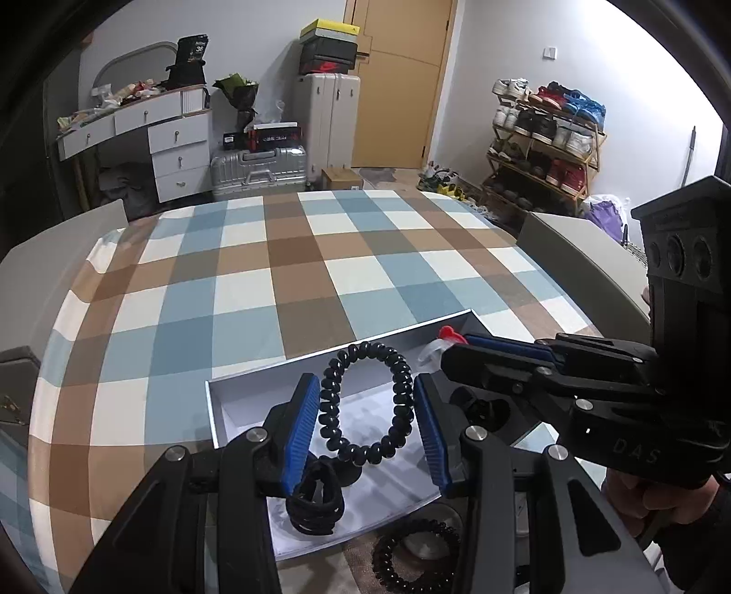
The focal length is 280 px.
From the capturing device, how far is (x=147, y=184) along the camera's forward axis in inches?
46.12

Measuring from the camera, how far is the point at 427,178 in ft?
5.87

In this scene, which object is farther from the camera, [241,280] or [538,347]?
[241,280]

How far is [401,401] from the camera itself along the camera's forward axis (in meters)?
0.12

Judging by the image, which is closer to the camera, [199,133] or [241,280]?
[241,280]

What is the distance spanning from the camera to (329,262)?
0.32 meters

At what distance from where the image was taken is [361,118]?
5.804 feet

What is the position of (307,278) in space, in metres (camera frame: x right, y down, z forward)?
(-0.063, -0.037, 0.298)

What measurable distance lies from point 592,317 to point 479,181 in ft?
6.03

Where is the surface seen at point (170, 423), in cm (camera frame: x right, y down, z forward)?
(-14.6, 8.3, 16.1)

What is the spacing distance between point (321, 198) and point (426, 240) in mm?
206

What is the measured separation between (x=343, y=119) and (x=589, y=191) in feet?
4.56

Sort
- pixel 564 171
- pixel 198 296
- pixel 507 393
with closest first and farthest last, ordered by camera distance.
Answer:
pixel 507 393, pixel 198 296, pixel 564 171

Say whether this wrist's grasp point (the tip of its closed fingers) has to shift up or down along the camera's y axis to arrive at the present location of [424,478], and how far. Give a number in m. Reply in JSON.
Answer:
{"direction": "down", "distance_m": 0.076}

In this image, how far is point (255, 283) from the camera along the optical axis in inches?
11.13

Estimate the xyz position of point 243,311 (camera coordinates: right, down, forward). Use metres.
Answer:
(-0.117, -0.001, 0.252)

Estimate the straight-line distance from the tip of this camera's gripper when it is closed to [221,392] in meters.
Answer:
0.08

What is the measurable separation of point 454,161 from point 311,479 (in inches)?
95.90

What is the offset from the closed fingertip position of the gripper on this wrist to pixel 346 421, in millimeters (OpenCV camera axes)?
(-14, 42, 58)

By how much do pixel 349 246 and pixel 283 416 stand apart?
11.48 inches

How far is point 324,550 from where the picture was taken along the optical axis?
0.399ft

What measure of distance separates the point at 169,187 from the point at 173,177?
67 mm

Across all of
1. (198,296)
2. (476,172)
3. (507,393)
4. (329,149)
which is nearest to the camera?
(507,393)

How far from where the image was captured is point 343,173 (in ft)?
4.61

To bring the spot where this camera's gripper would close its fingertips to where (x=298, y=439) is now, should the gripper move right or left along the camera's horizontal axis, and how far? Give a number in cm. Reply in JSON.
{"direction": "left", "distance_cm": 2.1}

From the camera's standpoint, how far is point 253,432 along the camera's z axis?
76 mm

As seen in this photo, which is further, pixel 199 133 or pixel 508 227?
pixel 508 227
